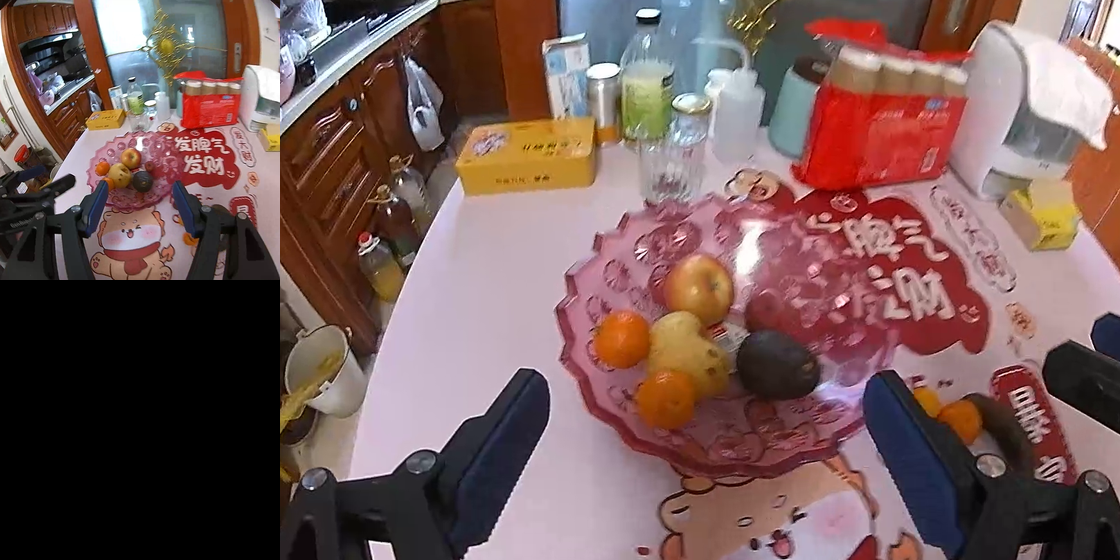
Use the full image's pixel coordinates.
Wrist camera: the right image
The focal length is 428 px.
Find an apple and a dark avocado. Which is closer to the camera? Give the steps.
Apple: pixel (699, 284), depth ≈ 35.5 cm
Dark avocado: pixel (778, 365), depth ≈ 30.0 cm
Compare the depths: 30.0 < 35.5
Closer to the camera: dark avocado
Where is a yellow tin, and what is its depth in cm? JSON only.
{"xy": [528, 154], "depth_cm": 49.0}
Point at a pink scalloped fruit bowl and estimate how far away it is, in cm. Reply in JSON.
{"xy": [594, 275], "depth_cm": 35.8}
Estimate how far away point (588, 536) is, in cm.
25.9
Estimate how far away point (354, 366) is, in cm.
90.9
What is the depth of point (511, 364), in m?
0.350
